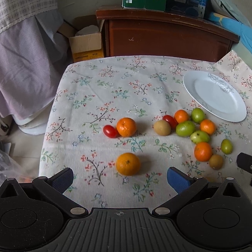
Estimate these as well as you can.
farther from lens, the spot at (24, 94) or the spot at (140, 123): the spot at (24, 94)
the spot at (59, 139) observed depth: 23.8 cm
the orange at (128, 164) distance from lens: 19.1 cm
